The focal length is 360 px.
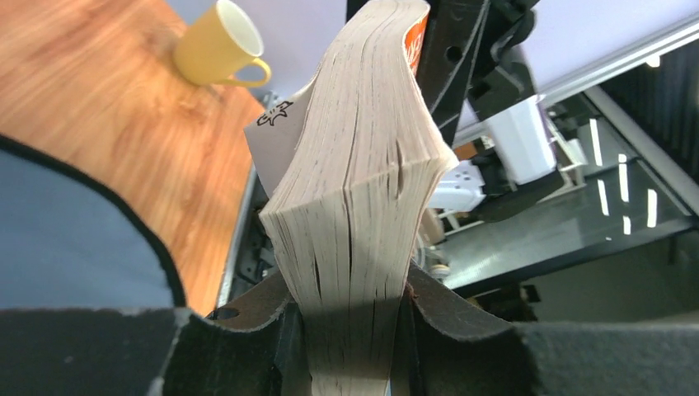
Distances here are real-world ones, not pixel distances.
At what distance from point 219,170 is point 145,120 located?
109mm

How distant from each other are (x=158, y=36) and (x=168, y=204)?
25.1 cm

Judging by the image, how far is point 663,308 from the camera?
340.6 centimetres

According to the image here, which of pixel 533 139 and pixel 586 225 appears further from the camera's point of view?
pixel 586 225

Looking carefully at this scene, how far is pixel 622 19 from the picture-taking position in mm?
630

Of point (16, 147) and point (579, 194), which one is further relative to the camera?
point (579, 194)

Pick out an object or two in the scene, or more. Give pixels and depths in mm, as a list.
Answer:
- yellow mug [218,48]: 455 mm

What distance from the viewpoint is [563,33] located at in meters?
0.64

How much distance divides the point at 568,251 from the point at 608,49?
12.919ft

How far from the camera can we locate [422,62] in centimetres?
17.9

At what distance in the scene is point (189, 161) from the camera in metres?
0.44

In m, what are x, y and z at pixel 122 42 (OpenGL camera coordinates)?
(-0.278, 0.189, -0.419)

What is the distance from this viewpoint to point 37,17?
0.34 meters

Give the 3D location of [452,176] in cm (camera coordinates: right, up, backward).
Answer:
(13.3, 3.5, -49.3)

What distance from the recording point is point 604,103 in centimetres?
443.6

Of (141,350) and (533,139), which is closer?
(141,350)

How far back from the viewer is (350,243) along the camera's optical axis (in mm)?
81

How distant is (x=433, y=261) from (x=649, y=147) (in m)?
2.73
